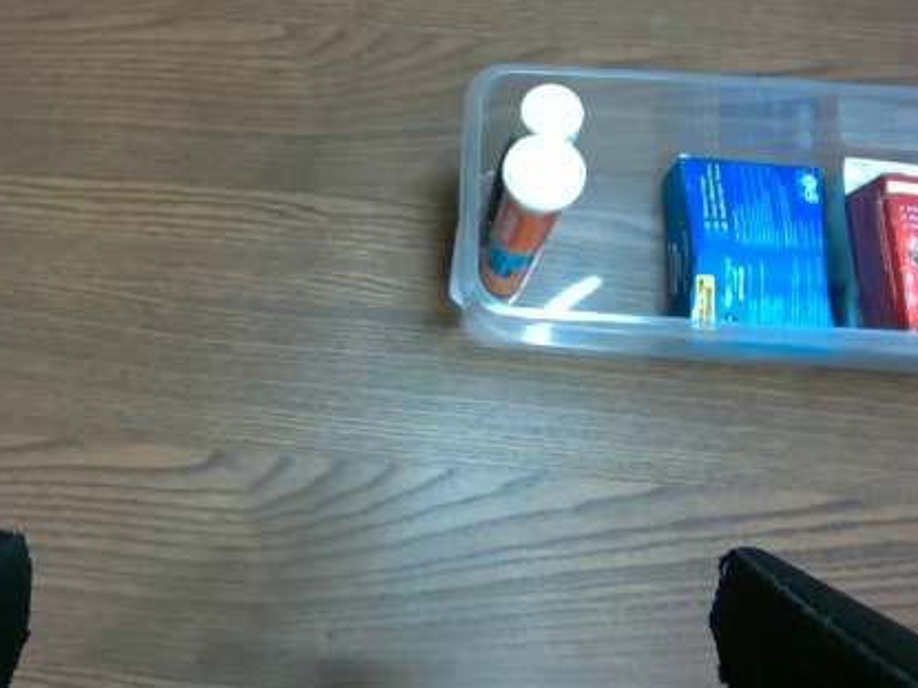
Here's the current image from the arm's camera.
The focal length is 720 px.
Tell me how far the end effector's fingertips are from the container at (806, 122). (in cm) Answer: 39.3
Is the tool tip left of the white cap at (547, 173)? Answer: yes
Compute the distance between the fingertips and the blue box at (744, 209). (in cm) Answer: 39.0
how far do the fingers have to go forward to get to the white cap at (547, 173)
(in cm) Answer: 22.4
